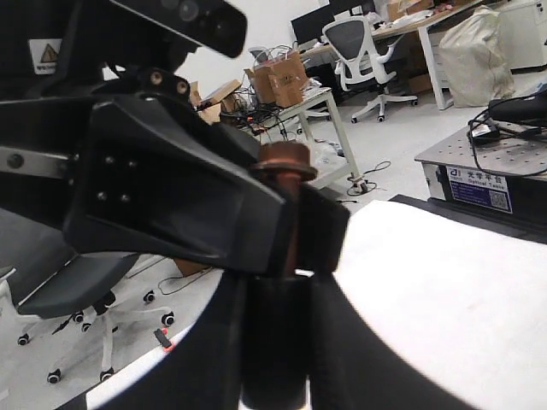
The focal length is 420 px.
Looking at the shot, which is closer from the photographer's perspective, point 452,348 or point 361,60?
point 452,348

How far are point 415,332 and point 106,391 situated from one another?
1.434 feet

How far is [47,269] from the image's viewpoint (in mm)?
1992

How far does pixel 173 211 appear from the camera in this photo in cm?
12.3

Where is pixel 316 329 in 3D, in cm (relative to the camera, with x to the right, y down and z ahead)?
(0.9, 3.3, 9.5)

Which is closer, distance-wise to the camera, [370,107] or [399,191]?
[399,191]

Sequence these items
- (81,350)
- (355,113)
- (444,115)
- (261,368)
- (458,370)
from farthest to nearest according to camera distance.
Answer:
1. (355,113)
2. (444,115)
3. (81,350)
4. (458,370)
5. (261,368)

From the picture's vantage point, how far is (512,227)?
23.43 inches

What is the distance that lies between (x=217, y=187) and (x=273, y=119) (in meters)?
2.201

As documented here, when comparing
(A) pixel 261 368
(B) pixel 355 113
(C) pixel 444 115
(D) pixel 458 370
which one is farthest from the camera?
(B) pixel 355 113

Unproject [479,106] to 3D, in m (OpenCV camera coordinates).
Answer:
(1.406, -0.558, 2.915)

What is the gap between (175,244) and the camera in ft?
0.401

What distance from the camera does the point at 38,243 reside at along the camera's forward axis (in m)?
1.975

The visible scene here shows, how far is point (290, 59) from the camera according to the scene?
2.287 m

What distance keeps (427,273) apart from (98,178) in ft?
1.679

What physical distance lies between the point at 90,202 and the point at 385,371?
0.099 meters

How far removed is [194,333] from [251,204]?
0.036 meters

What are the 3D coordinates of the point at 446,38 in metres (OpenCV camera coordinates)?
(1.165, -1.025, 2.893)

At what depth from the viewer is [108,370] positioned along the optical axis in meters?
1.776

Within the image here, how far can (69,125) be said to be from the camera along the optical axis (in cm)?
13.8

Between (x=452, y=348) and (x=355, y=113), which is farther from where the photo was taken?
(x=355, y=113)

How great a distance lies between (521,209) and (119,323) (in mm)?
1974

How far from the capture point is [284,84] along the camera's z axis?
2289mm
